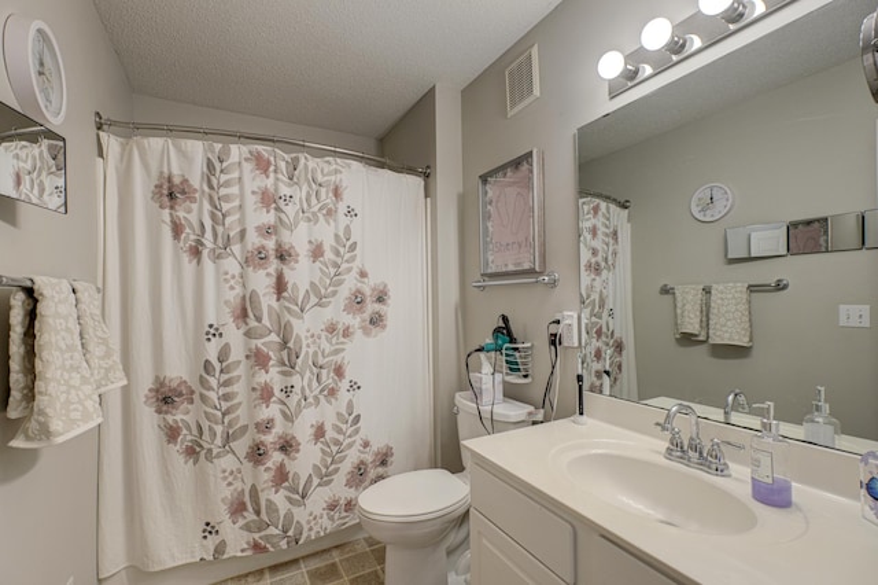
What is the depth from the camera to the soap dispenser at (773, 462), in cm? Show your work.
Edges: (768, 402), (772, 507)
Actual size across the view ≈ 23.1 cm
Size in pixels = sqrt((772 - 768)^2 + (507 - 402)^2) = 105 px
Focal length ≈ 370 px
Distance from the camera = focal length * actual size / size in pixels = 370 * 23.1 / 105 = 81.4 cm
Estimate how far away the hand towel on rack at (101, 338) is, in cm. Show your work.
Edges: (79, 281), (112, 390)
Actual size across the view ≈ 32.9 cm
Size in pixels = sqrt((112 - 79)^2 + (390 - 281)^2) = 114 px
Distance from the camera = focal length * actual size / size in pixels = 370 * 32.9 / 114 = 106.8 cm
